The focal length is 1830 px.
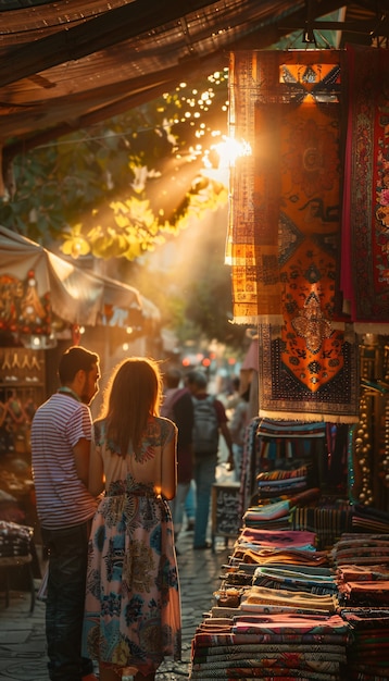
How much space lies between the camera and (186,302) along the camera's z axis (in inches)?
2712

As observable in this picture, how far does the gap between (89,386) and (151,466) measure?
181cm

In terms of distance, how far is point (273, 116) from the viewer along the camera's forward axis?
389 inches

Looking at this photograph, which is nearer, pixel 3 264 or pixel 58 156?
pixel 3 264

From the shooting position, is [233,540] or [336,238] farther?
[233,540]

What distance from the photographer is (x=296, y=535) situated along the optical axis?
11251mm

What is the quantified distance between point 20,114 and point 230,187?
2.66 meters

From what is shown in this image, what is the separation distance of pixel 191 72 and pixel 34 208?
33.4 ft

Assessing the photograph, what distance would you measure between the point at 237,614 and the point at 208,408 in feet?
43.6

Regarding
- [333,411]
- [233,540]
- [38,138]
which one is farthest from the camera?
[233,540]

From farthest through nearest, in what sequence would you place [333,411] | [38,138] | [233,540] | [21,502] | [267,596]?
[233,540]
[21,502]
[38,138]
[333,411]
[267,596]

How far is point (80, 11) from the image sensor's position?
9.07 meters

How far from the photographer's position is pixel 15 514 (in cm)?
1728

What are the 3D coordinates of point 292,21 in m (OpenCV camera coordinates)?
(0.59, -1.90, 10.89)

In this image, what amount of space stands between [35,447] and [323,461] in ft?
11.2

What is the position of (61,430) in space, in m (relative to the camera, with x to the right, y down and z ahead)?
(-0.78, 0.53, 10.77)

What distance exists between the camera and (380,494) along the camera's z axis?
39.6 ft

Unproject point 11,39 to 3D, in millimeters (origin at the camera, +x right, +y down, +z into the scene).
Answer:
(-952, -1562, 9503)

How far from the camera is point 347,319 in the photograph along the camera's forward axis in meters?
9.82

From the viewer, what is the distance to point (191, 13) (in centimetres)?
993

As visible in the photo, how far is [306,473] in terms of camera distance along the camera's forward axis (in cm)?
1346

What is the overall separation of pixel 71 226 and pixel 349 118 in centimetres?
1191

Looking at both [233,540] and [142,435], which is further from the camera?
[233,540]
